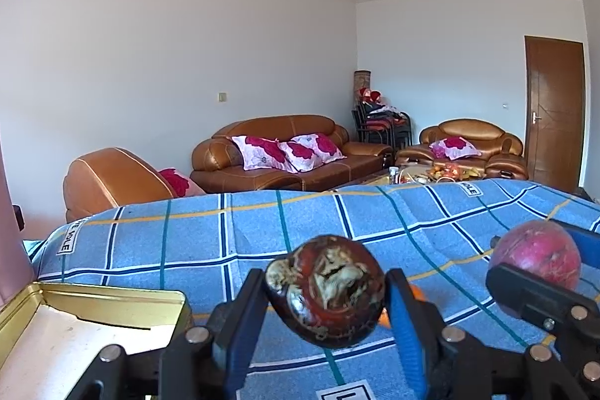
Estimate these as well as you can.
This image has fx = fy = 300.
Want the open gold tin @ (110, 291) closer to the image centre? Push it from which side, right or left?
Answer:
left
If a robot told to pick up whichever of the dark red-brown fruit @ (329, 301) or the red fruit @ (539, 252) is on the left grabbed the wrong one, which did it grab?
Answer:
the red fruit
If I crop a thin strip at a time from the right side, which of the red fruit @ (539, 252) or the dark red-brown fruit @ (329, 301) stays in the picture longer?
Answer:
the dark red-brown fruit
